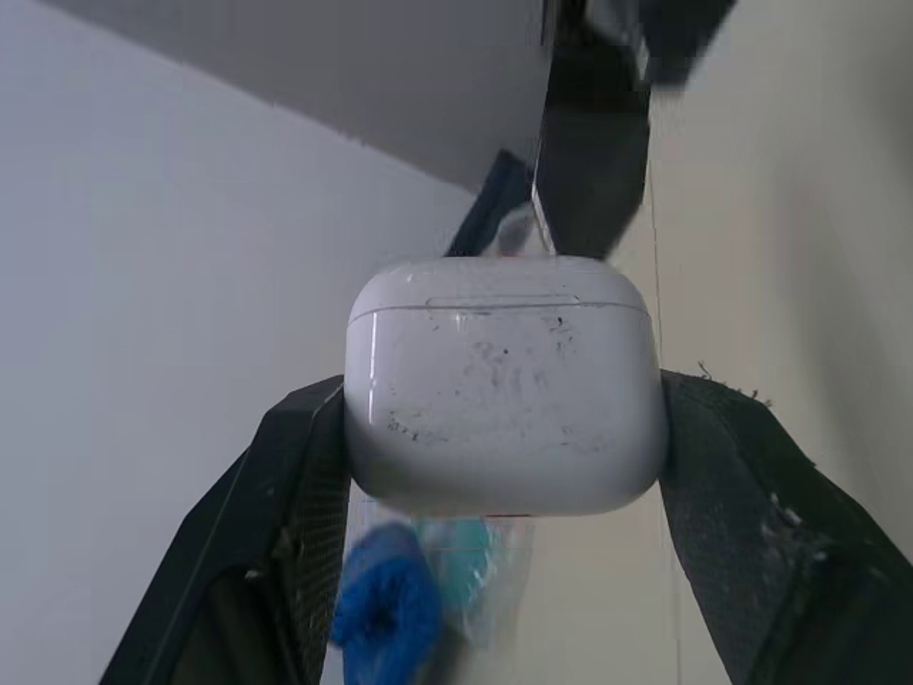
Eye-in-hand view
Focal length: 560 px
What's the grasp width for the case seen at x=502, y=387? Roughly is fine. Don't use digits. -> two inches
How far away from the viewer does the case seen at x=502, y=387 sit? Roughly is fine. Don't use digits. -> three inches
